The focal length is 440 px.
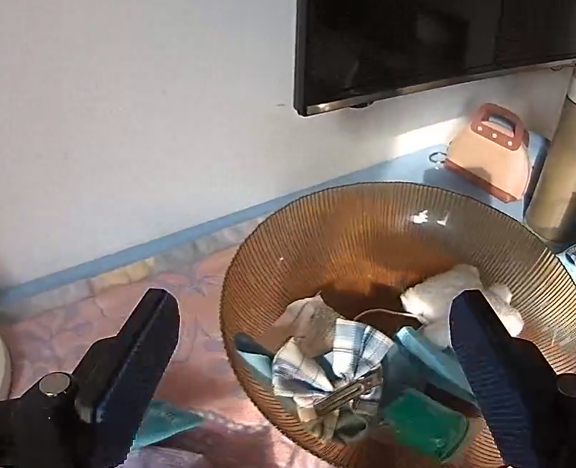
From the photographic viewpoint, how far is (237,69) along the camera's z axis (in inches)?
15.46

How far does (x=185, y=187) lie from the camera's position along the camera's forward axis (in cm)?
44.1

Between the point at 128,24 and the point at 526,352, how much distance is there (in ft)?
1.155

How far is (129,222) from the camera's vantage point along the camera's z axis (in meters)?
0.427

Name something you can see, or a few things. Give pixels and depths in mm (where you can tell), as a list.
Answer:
- ribbed amber glass bowl [315, 231]
- green packet [423, 425]: 256 mm
- white plush toy [448, 296]
- plaid cloth bow [333, 364]: 278 mm

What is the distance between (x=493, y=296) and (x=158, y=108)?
33.1 cm

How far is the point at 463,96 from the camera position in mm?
599

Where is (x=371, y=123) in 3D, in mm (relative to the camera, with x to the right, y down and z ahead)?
(104, -137, 529)

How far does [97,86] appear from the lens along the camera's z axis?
0.332 meters

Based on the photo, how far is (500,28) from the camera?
1.287 ft

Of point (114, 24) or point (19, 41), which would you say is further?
point (114, 24)

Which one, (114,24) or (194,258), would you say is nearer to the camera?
(114,24)

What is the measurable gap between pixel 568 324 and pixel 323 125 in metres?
0.334

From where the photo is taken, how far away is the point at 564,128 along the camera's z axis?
1.264 feet

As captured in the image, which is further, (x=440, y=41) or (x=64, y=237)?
(x=64, y=237)

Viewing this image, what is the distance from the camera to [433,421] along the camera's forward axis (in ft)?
0.842

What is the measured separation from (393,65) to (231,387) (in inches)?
11.49

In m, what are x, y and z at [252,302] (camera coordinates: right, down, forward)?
(-0.026, 0.051, 0.324)
